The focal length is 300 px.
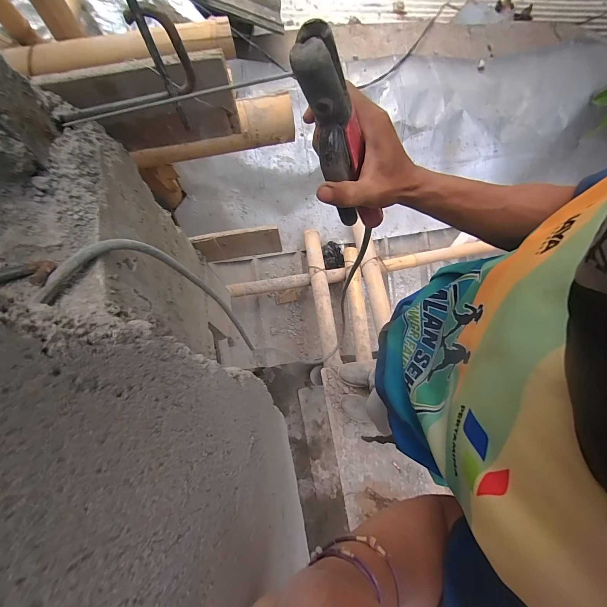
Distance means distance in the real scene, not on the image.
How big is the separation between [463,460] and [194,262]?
1.994 ft

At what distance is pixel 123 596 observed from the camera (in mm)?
77

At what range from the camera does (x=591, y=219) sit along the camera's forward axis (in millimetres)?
207

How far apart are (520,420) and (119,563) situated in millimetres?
203

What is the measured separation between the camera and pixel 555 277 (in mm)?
204

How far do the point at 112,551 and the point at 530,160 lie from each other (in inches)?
89.50

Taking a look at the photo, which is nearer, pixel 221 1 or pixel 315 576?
pixel 315 576

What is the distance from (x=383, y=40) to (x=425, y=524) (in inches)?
79.38

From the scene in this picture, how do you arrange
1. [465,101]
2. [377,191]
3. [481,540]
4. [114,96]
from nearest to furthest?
[481,540] < [377,191] < [114,96] < [465,101]

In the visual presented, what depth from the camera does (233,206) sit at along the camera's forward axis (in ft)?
5.17

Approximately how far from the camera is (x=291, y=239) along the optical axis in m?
1.75

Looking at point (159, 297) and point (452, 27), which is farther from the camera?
point (452, 27)

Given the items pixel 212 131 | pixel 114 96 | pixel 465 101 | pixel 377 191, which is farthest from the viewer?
pixel 465 101

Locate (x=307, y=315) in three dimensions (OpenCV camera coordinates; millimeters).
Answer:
(21, 69, 1792)

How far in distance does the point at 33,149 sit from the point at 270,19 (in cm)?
149.5

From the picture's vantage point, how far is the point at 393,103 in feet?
4.93

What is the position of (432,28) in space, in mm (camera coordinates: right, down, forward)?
(676, -1443, 1596)

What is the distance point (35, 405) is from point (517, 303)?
26.7cm

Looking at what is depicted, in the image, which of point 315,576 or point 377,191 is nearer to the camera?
point 315,576

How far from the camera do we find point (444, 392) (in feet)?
0.98

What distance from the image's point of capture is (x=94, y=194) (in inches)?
12.66

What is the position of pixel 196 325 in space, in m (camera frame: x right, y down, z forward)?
(-0.206, 0.043, 0.585)

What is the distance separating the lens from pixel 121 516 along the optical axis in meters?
0.08
